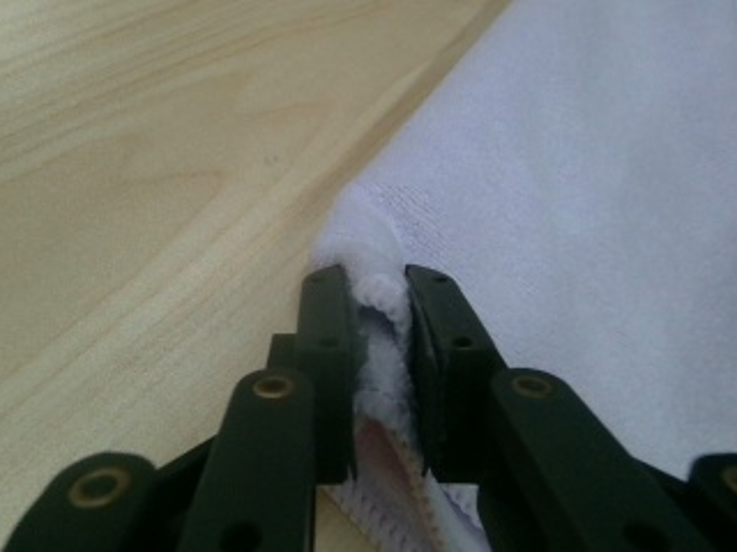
* **point 572,435 depth estimate:** 6 cm
* **point 44,44 depth (from camera):** 12 cm
* **measured depth of point 353,173:** 14 cm
* **more distant: point 49,433 or point 245,392:** point 49,433
* **depth of point 385,286:** 9 cm
* **measured distance point 12,297 to point 385,286:** 8 cm
* **true distance point 49,433 to point 572,435:** 9 cm
